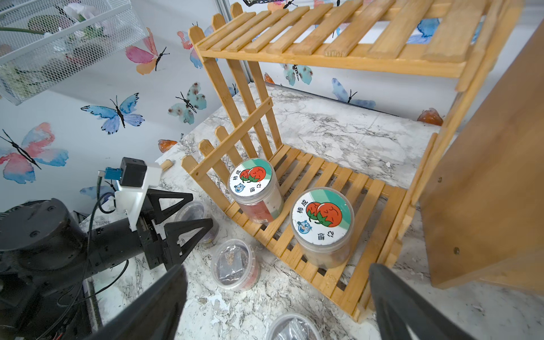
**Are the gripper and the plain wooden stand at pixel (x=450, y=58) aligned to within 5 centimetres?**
no

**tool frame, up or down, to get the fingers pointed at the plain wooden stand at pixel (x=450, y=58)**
Go up.

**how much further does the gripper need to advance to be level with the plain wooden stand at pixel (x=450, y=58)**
Something like 59 millimetres.

